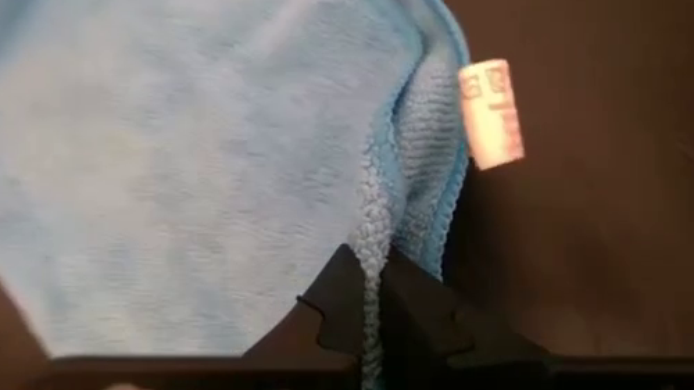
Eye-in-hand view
[request] Which object has the greater depth, the point at <636, 174> or the point at <154, 163>?
[reply] point at <154, 163>
[request] Looking at this photo, what's the depth of the point at <318, 236>, in mm? Digits only.
[reply] 146
[request] How far is the point at <612, 242> located from the point at <318, 236>, in mm? Digits only.
[reply] 91
[request] depth from camera for the point at <13, 102>
Report lengths in mm. Digits only.
[reply] 183
[request] What's the straight distance from the point at <39, 113> over to the point at <636, 174>, in mm? Digits only.
[reply] 223
[request] Tell me if the point at <39, 113> is farther away than the point at <326, 146>.
[reply] yes
[request] What is the distance between the camera and the point at <612, 242>, in mm? Digits only.
[reply] 141
